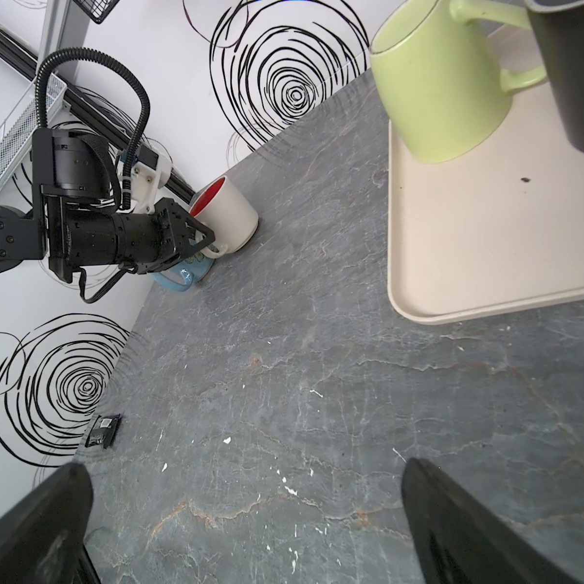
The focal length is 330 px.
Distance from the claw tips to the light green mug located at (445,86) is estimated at 0.29 meters.
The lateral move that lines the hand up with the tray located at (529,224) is 0.19 meters right.
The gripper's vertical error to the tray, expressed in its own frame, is 0.03 meters up.
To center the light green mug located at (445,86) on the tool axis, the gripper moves 0.15 meters right and 0.11 meters up.
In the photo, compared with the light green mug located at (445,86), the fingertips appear lower.
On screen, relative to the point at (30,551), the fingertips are higher.
